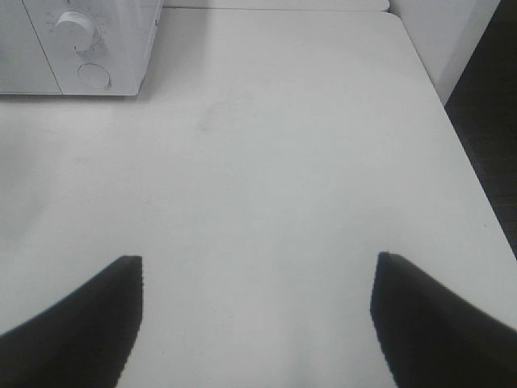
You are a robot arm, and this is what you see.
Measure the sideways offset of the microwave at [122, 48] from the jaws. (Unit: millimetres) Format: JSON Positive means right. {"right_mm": -142}
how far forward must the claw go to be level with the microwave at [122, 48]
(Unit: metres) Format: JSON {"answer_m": 0.369}
